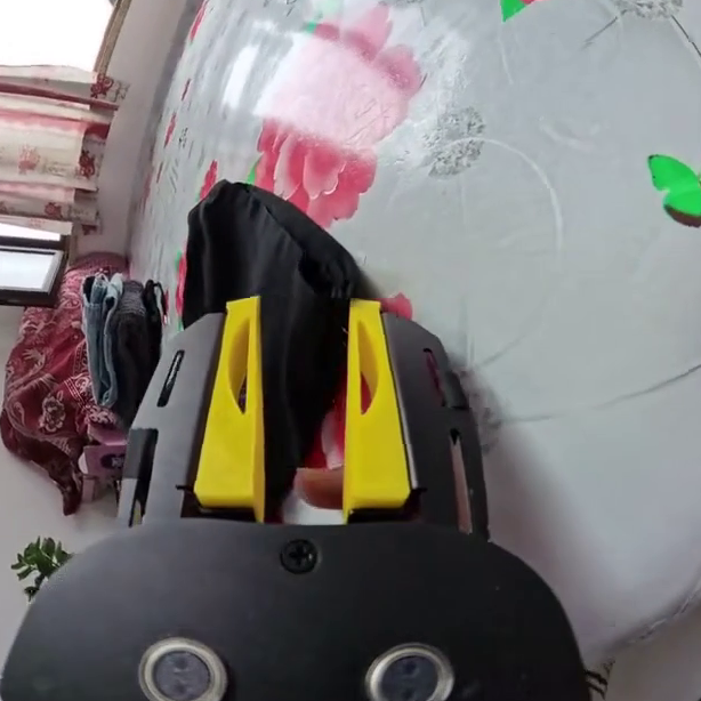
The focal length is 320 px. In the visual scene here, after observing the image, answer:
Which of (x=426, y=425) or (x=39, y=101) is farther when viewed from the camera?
(x=39, y=101)

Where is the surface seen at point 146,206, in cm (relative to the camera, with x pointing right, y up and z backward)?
(-81.2, 57.6, -102.1)

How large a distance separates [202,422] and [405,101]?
0.563 ft

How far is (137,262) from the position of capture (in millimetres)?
1104

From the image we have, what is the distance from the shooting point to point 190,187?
0.470 meters

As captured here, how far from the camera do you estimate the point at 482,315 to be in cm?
11.8

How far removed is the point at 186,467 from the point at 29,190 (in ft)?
6.223

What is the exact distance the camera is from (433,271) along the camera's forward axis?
0.439ft

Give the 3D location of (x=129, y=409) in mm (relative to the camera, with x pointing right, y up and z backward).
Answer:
(-514, -156, -634)

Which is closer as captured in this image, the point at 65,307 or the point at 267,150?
the point at 267,150

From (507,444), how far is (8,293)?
185.2cm

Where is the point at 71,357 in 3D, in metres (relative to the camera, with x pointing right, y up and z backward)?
(-1.105, -0.066, -0.962)

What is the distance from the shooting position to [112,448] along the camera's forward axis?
0.918 m

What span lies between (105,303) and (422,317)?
0.704 m

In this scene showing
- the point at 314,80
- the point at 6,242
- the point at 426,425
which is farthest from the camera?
the point at 6,242

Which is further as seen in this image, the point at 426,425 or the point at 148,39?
the point at 148,39

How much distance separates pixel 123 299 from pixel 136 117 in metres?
1.226

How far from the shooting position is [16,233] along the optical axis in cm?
110.8

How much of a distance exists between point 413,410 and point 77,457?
4.767 feet

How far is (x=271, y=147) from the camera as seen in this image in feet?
0.795

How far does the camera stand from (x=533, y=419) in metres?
0.103

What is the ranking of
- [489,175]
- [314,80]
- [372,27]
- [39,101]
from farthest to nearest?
[39,101] > [314,80] > [372,27] > [489,175]

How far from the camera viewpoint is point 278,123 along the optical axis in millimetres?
232
